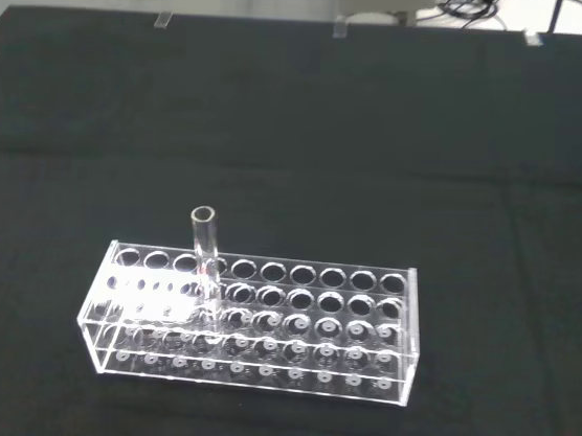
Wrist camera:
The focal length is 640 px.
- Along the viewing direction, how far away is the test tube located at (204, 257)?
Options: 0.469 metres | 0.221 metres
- 0.469 metres
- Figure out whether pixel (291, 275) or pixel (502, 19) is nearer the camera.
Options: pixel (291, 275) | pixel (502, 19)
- pixel (291, 275)
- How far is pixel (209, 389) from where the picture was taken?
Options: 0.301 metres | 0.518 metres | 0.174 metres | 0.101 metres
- 0.518 metres
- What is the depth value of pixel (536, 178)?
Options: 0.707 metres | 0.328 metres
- 0.707 metres
